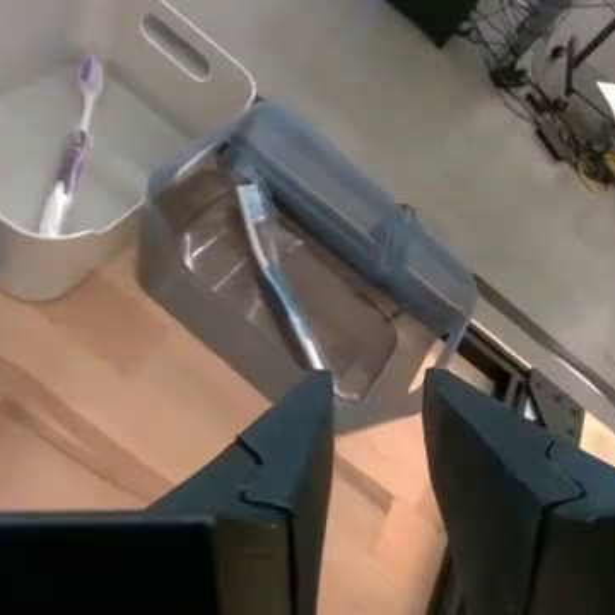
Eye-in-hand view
<question>Would the test x > width / 2 evaluate to true for the light grey bin at [33, 127]? Answer in JSON.</question>
<answer>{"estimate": "no"}</answer>
<question>Turn this picture through a full turn: is the purple-accented toothbrush at [67, 163] then on the left or right of it? Answer in JSON.</question>
<answer>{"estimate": "left"}</answer>
